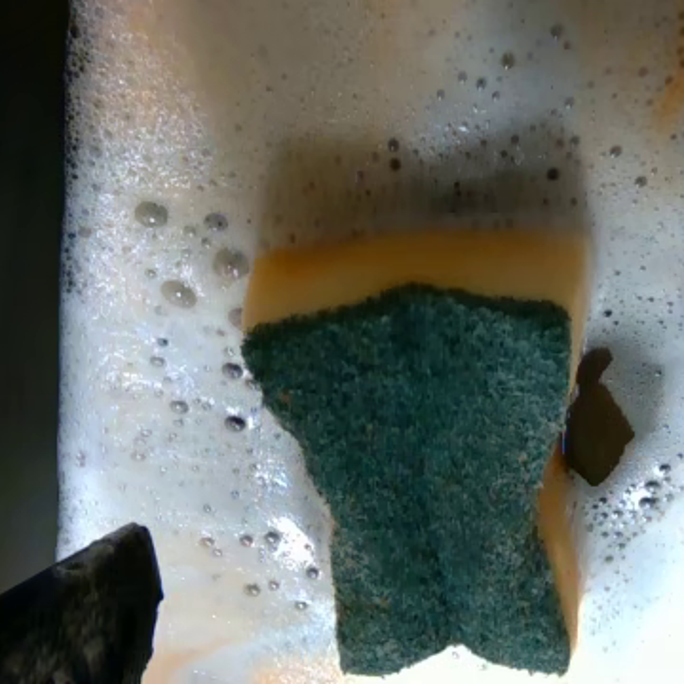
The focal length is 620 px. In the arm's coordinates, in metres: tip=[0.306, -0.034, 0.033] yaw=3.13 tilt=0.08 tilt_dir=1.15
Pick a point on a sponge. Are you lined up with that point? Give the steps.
Sponge: pixel (413, 428)
Going straight down, the gripper lands at: (421, 521)
Offset right in the picture: about -0.002 m
Offset up in the picture: about 0.019 m
Picture right, in the arm's axes = (cos(yaw), sin(yaw)) = (cos(3.13), sin(3.13)) = (-1.000, 0.012)
Picture up, in the arm's axes = (-sin(yaw), cos(yaw)) = (-0.012, -1.000)
Move = offset right * picture right + offset up * picture up = -0.002 * (-1.000, 0.012) + 0.019 * (-0.012, -1.000) = (0.002, -0.019) m
Target = tip + move = (0.306, -0.034) + (0.002, -0.019) = (0.308, -0.053) m
Distance to move = sqrt(0.002^2 + (-0.019)^2) = 0.019 m
Lined up (within 0.02 m)? 0.019 < 0.02, so yes
